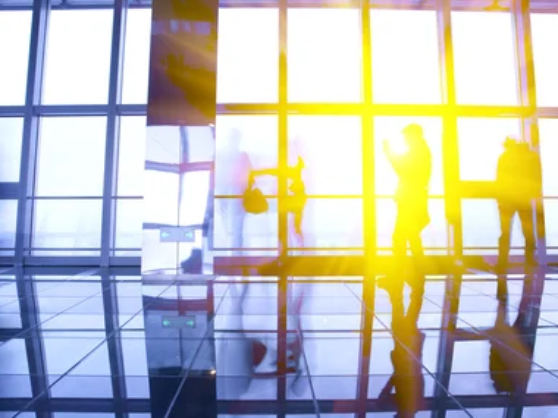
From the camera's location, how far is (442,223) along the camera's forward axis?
8.92m

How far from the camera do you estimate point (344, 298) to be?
511 cm

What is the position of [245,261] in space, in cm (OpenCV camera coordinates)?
(-57, 91, 891)

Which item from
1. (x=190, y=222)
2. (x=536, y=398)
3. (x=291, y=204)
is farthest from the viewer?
(x=291, y=204)

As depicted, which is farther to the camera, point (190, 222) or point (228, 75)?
point (228, 75)

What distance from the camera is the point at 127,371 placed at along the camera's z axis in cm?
271

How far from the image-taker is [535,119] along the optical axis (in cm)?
895

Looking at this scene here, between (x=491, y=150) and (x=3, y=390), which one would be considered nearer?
(x=3, y=390)

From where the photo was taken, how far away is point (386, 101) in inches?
348

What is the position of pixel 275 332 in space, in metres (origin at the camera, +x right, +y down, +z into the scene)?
(-0.03, 0.86, 3.62)

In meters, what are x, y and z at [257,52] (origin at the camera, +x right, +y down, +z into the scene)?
(-0.36, -2.69, 9.09)

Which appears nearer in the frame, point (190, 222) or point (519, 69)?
point (190, 222)

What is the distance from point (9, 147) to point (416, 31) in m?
7.32

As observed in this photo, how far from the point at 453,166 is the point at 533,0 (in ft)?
10.8

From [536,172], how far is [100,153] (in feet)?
23.5

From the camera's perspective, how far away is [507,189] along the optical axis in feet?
24.3

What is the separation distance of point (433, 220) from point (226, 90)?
4.16 m

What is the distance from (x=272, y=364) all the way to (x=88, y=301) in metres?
2.87

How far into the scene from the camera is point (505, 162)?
25.3 feet

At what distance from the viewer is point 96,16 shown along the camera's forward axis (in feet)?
31.3

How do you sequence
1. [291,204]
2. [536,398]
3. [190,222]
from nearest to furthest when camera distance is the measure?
[536,398], [190,222], [291,204]

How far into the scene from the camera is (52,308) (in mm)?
4637

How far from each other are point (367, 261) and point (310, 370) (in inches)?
236
